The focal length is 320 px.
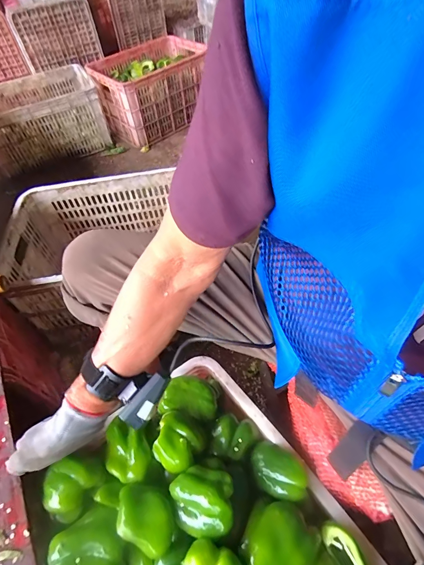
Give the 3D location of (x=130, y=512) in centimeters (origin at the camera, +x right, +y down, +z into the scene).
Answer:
(-9.5, 26.6, 37.2)

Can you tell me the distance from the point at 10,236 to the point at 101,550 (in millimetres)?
687

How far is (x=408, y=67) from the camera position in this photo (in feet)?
0.451

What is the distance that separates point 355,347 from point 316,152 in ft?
0.437

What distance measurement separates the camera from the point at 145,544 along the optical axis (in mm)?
360

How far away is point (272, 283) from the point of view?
0.331 metres

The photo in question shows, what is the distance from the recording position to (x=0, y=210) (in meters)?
1.329

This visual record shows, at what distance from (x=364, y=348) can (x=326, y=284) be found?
0.065m

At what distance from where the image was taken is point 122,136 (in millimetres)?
1472

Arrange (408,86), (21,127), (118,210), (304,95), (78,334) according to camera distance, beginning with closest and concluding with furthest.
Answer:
(408,86) → (304,95) → (78,334) → (118,210) → (21,127)

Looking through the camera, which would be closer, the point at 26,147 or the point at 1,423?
the point at 1,423

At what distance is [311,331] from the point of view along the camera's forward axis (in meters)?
0.278

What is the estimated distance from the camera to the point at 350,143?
0.171 m

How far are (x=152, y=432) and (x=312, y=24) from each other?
1.551ft

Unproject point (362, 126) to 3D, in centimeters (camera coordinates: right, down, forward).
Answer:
(7.6, -7.9, 16.4)

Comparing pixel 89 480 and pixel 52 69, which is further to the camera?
pixel 52 69

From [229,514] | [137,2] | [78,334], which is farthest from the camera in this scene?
[137,2]

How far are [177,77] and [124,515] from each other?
1505 mm

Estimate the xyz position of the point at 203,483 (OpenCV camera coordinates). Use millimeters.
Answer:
(-10, 240, 384)

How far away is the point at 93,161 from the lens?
55.96 inches

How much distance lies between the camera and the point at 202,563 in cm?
33.9

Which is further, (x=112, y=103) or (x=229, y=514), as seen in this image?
(x=112, y=103)

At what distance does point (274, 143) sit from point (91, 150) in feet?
4.846
